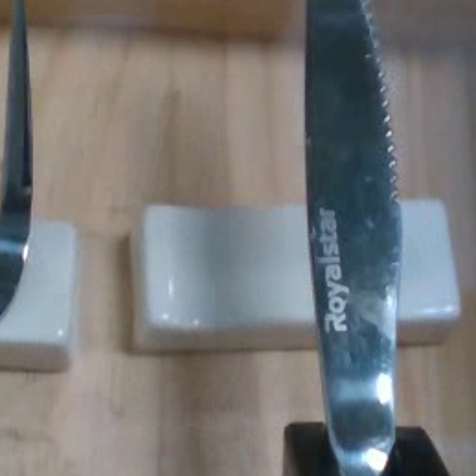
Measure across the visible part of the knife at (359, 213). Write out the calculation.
True span ≈ 1.5 cm
Edge pixels: (307, 215), (399, 212)
Span in the image = √((399 − 307)² + (215 − 212)²) = 92 px
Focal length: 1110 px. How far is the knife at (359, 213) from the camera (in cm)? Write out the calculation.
Distance = focal length × true span / span in the image = 1110 × 1.5 / 92 = 18.1 cm
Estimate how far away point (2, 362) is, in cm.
24.7
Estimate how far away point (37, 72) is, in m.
0.28
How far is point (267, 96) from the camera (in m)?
0.28
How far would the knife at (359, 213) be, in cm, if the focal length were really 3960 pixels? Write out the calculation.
Distance = focal length × true span / span in the image = 3960 × 1.5 / 92 = 64.6 cm
